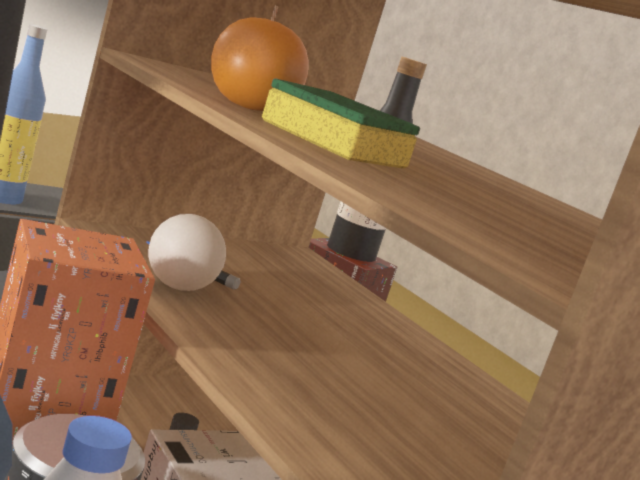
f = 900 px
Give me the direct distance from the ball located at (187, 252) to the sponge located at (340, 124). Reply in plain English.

The 3D distance between the ball located at (187, 252) and the sponge located at (340, 124) comes to 166 mm.

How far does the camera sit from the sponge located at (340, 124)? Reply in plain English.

The estimated depth of the sponge located at (340, 124) from the camera is 534 mm.

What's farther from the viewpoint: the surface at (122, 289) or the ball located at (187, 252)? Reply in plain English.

Of the two, the surface at (122, 289) and the ball located at (187, 252), the farther is the ball located at (187, 252).

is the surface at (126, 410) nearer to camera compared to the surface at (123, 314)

nope

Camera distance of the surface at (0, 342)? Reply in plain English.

From the look of it, the surface at (0, 342) is 552 mm from the camera.

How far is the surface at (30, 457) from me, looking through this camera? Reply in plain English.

From the lens, the surface at (30, 457) is about 481 mm away.

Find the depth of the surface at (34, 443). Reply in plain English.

The z-distance from the camera to the surface at (34, 443) is 493 mm.

